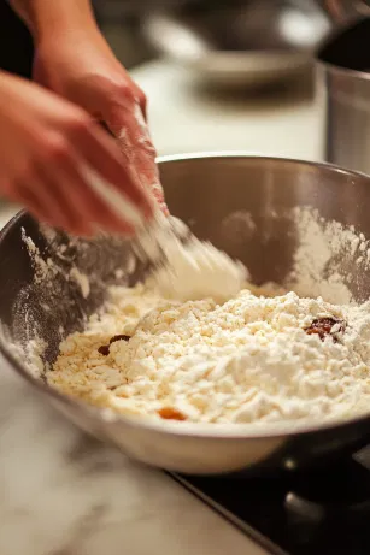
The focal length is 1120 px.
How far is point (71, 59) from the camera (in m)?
0.635
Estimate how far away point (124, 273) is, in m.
0.683
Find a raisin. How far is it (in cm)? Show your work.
Position in the image: (326, 328)
Edge pixels: (305, 329), (345, 325)
Size in the image = √((345 − 305)² + (329 − 325)²) = 40 px
Physical size ≈ 2.1 cm
Depth = focal length × physical size ÷ size in the image = 1120 × 2.1 ÷ 40 = 58.8 cm
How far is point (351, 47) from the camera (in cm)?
79.7
